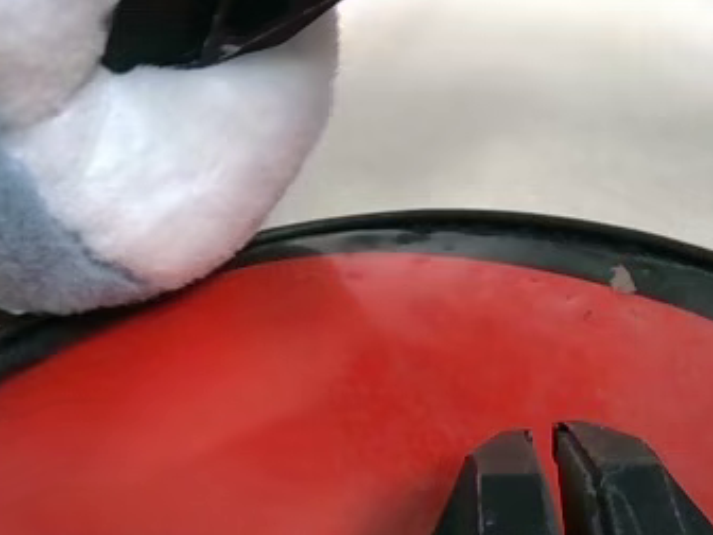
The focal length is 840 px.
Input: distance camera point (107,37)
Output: 11.3 cm
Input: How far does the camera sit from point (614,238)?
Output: 15.5 cm
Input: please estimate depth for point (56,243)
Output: 12.5 cm
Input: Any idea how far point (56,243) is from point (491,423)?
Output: 6.7 cm
